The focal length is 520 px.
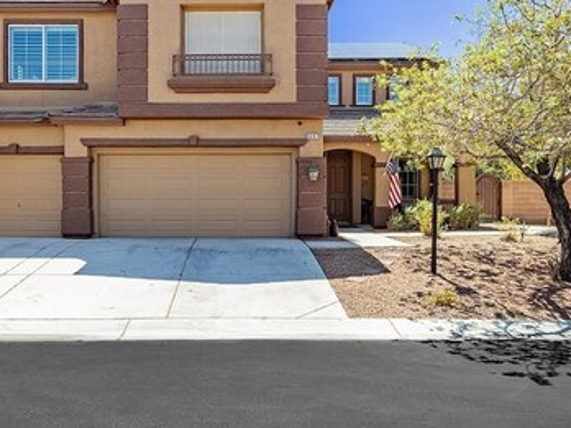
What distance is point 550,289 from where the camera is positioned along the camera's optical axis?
32.1 feet

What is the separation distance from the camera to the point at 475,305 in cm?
877

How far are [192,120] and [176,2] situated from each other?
3213 millimetres

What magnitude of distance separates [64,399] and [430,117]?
7857mm

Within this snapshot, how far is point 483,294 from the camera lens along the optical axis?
30.7 feet

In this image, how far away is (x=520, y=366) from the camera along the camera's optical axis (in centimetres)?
628

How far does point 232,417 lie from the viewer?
4700 millimetres

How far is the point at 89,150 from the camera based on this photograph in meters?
13.7

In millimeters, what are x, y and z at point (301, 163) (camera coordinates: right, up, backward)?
(382, 1397, -14117)

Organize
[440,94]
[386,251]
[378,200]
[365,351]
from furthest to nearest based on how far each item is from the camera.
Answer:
[378,200]
[386,251]
[440,94]
[365,351]

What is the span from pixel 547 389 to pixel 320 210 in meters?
9.06

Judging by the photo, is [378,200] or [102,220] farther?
[378,200]

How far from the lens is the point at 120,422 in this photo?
4.52 meters

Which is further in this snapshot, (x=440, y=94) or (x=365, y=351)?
(x=440, y=94)

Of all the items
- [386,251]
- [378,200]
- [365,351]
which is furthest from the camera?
[378,200]

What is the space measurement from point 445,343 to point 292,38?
30.9 ft

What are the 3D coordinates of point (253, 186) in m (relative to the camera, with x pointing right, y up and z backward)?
(-0.91, 0.79, -14.31)

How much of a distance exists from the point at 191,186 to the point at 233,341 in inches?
310

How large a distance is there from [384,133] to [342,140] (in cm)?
634

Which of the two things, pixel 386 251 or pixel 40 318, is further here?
pixel 386 251

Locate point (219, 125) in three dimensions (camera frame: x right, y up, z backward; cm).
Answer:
(-181, 240, -1383)

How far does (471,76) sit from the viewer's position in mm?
9489

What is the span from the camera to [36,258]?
435 inches
